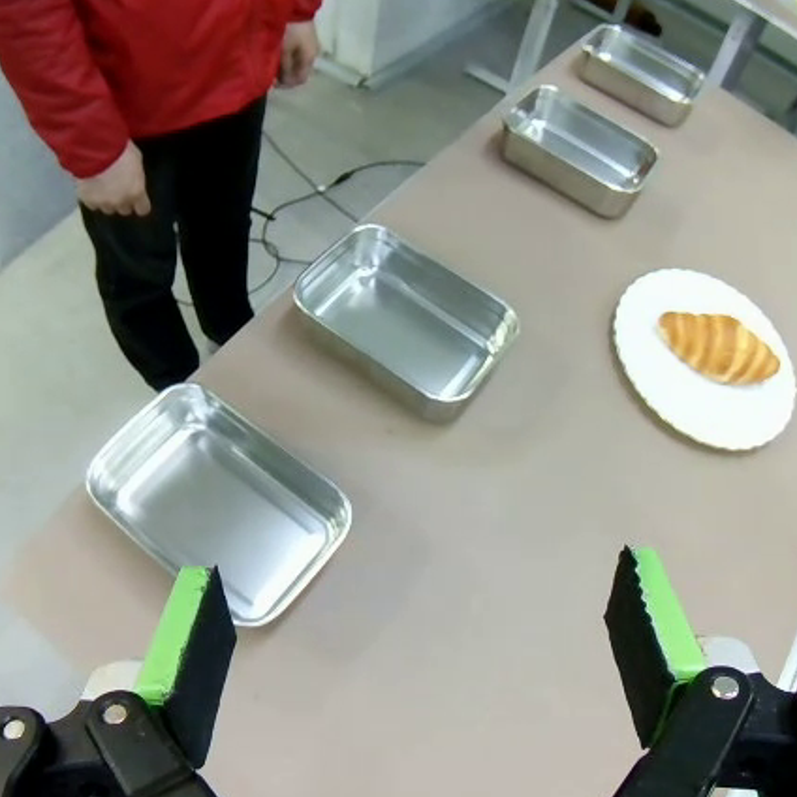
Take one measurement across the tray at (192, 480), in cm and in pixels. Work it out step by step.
Actual size ≈ 13.0 cm
Edges: (165, 567), (267, 436)
Size in the image = √((267 - 165)² + (567 - 436)²) = 166 px
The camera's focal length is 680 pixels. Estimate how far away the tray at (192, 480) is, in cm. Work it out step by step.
Distance from the camera = focal length · actual size / size in the image = 680 · 13.0 / 166 = 53.3 cm
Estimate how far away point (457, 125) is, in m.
2.18
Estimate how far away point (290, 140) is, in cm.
207.1
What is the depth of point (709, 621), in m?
0.53
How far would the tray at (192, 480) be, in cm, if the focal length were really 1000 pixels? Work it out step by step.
Distance from the camera = focal length · actual size / size in the image = 1000 · 13.0 / 166 = 78.3 cm
